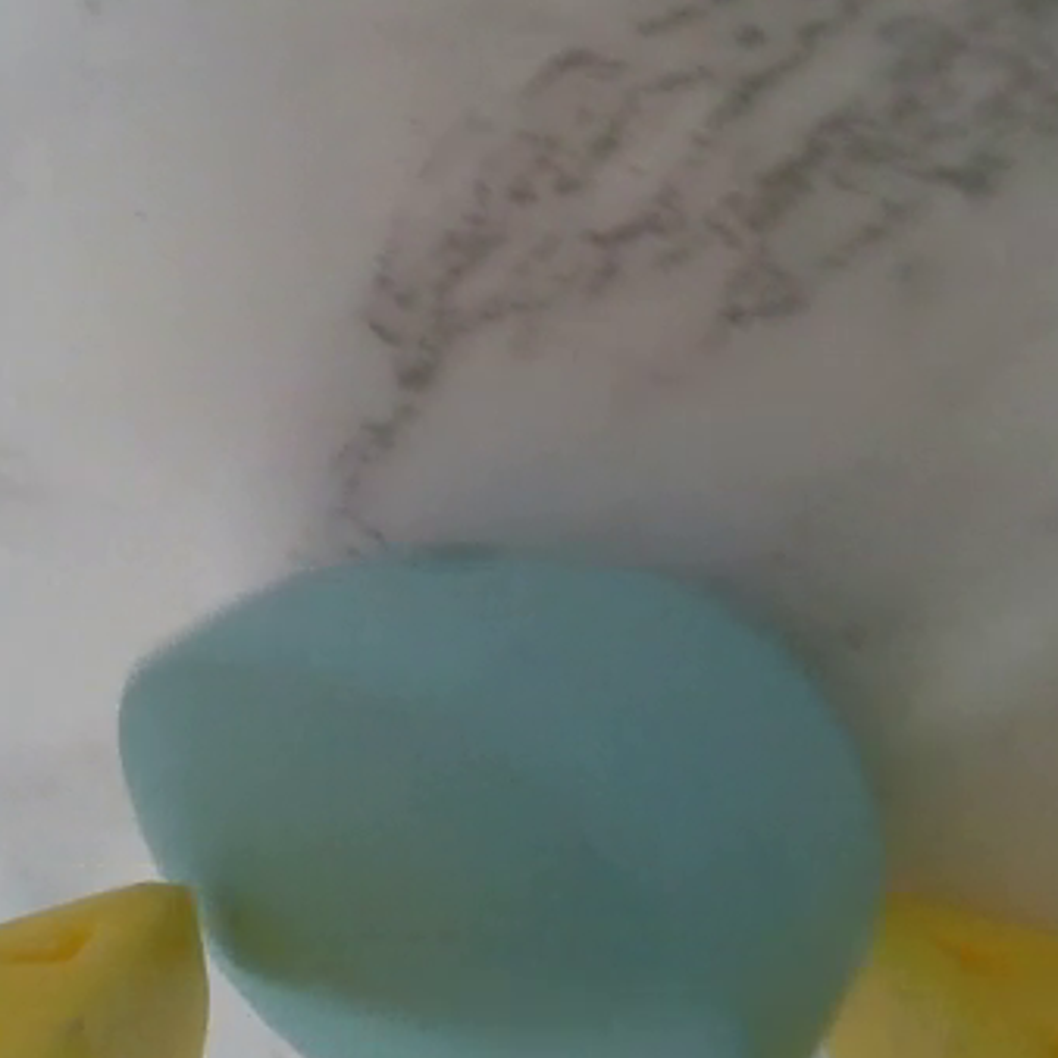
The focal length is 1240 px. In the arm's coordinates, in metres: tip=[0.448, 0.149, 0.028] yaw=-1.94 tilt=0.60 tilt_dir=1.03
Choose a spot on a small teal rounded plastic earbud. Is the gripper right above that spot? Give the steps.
Small teal rounded plastic earbud: pixel (521, 827)
Spot straight below the gripper: (515, 945)
Gap right in the picture ≈ 0.008 m
Gap up in the picture ≈ 0.020 m
Picture right, in the arm's axes = (cos(yaw), sin(yaw)) = (cos(-1.94), sin(-1.94)) = (-0.361, -0.933)
Picture up, in the arm's axes = (-sin(yaw), cos(yaw)) = (0.933, -0.361)
Move = gap right * picture right + gap up * picture up = 0.008 * (-0.361, -0.933) + 0.020 * (0.933, -0.361) = (0.016, -0.015) m
New position = tip + move = (0.448, 0.149) + (0.016, -0.015) = (0.464, 0.134) m
Distance to move = sqrt(0.016^2 + (-0.015)^2) = 0.022 m
Lined up (within 0.02 m)? 0.022 >= 0.02, so no
